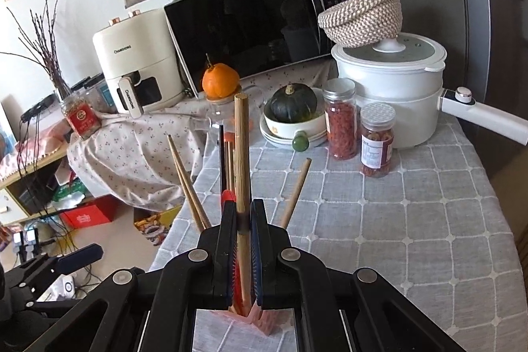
**So which is further, the white pot at (399, 73) or the dark squash at (293, 104)? Return JSON.**
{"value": "dark squash"}

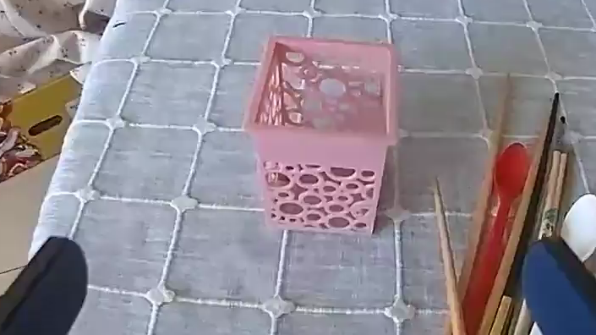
**So which is further, the red spoon at (511, 164) or the pink perforated utensil basket at (336, 168)? Return JSON.**
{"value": "red spoon"}

